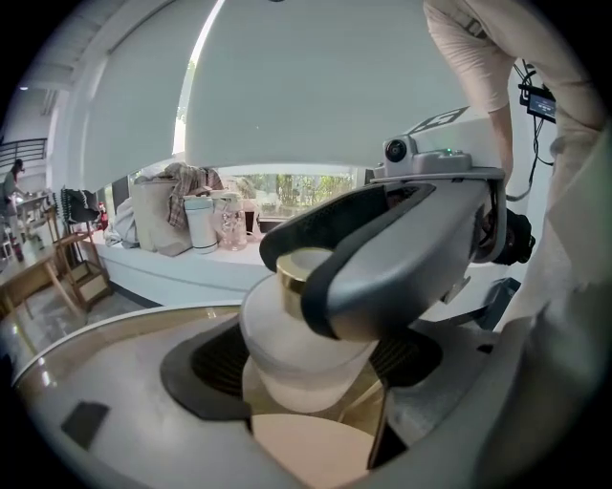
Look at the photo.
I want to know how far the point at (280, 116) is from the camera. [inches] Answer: 16.7in
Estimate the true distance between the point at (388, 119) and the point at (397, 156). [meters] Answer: 0.531m
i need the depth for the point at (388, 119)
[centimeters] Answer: 40.0cm
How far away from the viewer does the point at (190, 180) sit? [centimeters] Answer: 37.2cm
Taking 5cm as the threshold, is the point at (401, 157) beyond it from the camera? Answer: yes
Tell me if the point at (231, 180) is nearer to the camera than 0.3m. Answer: no
